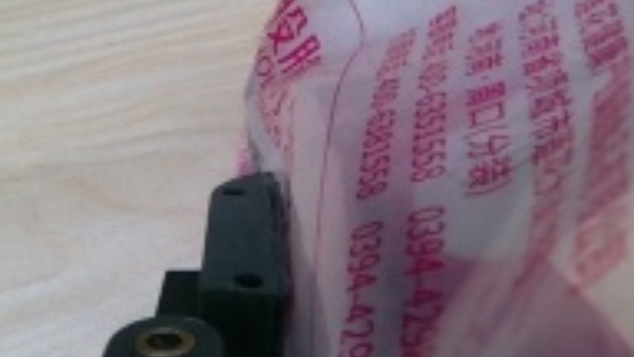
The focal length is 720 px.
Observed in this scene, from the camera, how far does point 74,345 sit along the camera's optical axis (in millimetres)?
135

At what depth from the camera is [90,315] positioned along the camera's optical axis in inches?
5.48

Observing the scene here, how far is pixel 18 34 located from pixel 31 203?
0.185 ft

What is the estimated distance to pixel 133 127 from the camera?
0.559 feet

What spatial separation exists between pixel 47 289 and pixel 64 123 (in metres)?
0.045

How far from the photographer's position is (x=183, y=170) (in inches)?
6.44

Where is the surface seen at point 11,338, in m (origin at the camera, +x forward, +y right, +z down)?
(0.135, -0.060, 0.031)

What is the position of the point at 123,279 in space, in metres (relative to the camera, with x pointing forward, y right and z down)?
(0.145, -0.040, 0.021)

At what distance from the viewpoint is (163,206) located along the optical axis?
0.157 metres

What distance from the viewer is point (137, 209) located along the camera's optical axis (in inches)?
6.13

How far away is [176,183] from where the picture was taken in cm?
16.1

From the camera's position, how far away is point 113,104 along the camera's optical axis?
0.175 m

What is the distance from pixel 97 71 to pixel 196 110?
0.029 m

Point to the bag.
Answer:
(596, 239)
